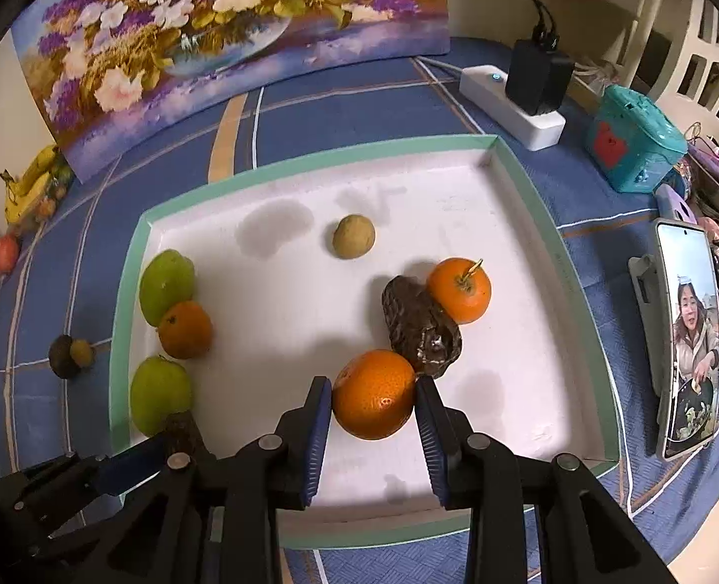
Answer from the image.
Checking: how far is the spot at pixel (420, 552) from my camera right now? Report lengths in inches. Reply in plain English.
From the lens, the spot at pixel (420, 552) is about 4.6 inches away.
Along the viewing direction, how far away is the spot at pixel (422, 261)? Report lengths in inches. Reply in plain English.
From the look of it, the spot at pixel (422, 261) is 7.3 inches from the camera.
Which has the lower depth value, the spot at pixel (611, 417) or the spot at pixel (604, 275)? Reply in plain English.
In this photo, of the spot at pixel (611, 417) and the spot at pixel (604, 275), the one closer to the camera is the spot at pixel (611, 417).
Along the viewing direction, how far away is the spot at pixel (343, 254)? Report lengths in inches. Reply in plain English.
The distance from the camera to the spot at pixel (343, 254) is 7.2 inches.
